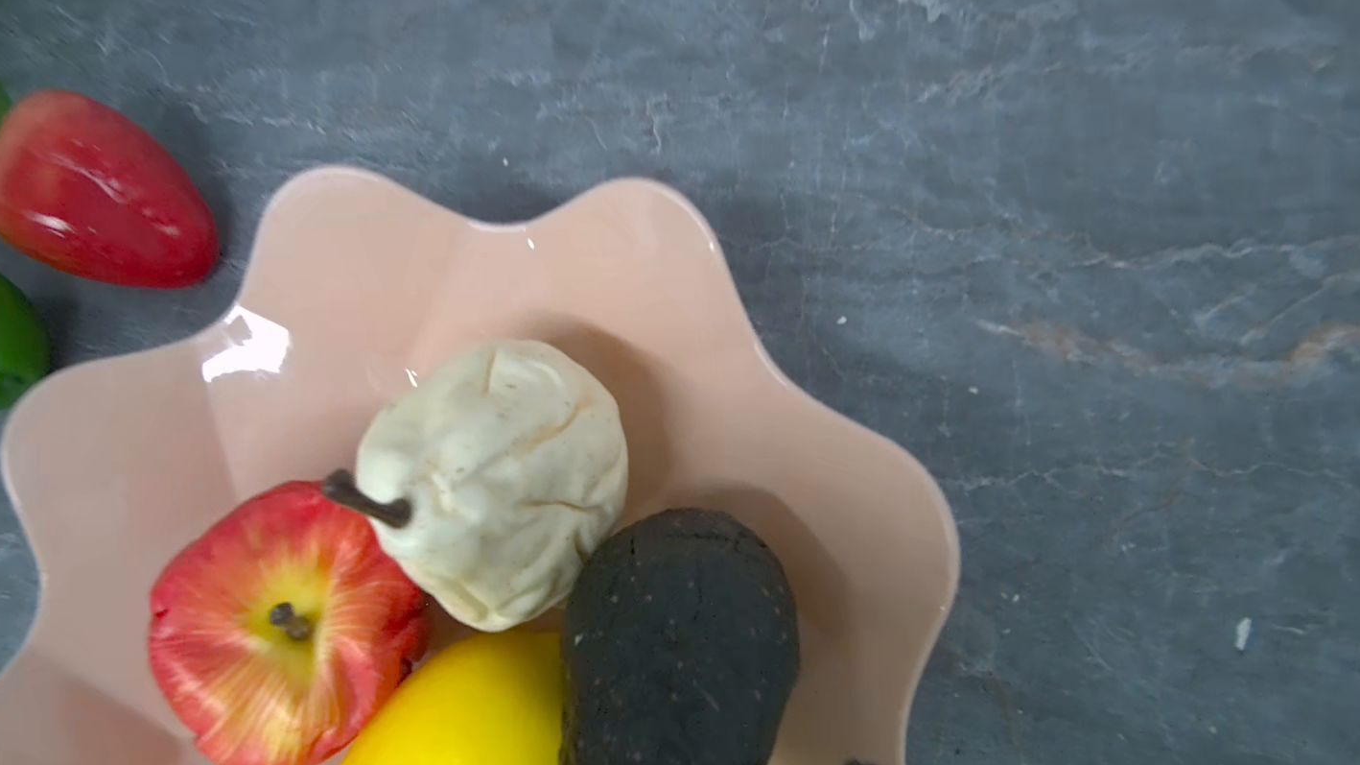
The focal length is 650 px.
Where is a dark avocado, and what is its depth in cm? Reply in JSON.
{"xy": [674, 707], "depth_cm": 12.4}
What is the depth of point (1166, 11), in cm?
22.9
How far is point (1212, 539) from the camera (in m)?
0.20
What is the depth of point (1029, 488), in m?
0.20
